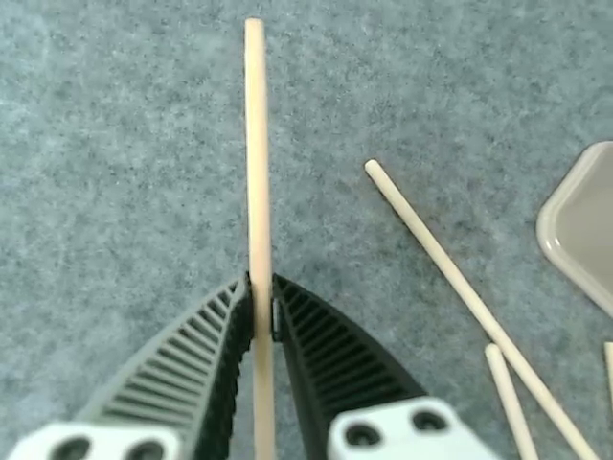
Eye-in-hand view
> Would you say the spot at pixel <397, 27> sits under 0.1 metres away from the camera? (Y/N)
N.
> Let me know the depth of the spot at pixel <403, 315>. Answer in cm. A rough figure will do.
17 centimetres.
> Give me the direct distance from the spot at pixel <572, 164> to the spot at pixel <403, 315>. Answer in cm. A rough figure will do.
11 centimetres.
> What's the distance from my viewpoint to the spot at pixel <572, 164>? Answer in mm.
203 millimetres.
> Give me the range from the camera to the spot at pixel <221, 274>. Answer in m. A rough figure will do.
0.16 metres.
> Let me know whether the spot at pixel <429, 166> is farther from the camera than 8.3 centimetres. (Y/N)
Y.
